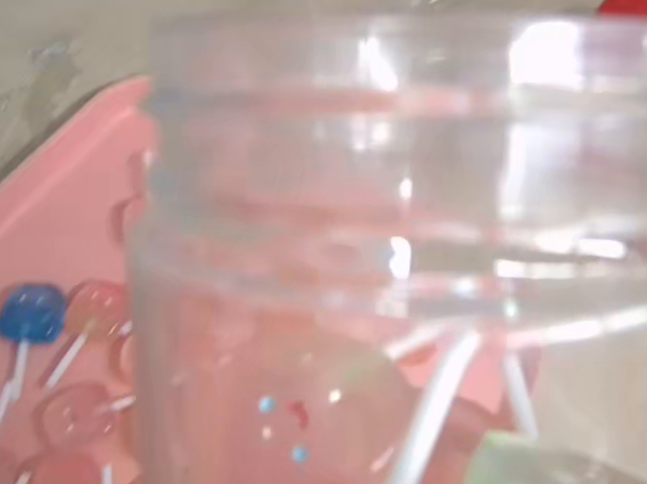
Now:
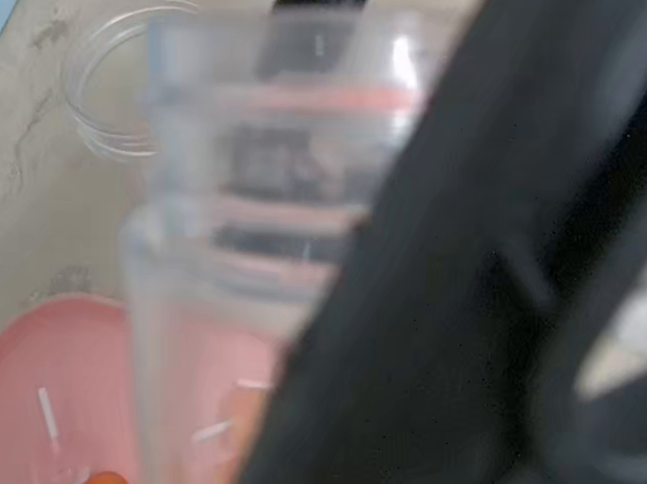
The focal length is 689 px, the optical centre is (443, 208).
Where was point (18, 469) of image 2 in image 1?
[106, 216]
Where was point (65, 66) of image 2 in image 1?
out of view
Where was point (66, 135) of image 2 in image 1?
out of view
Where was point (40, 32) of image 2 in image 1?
out of view
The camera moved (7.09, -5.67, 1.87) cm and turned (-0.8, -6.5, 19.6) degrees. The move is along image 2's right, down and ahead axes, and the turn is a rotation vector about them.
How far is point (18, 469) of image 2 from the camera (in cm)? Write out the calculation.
Match in image 1: (106, 216)
Lens distortion: small, but non-square pixels can throw off triangulation
Depth by eye ≈ 26.8 cm
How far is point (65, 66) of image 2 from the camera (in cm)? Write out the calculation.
Match in image 1: out of view, so can't triangulate
Depth by eye ≈ 37.9 cm
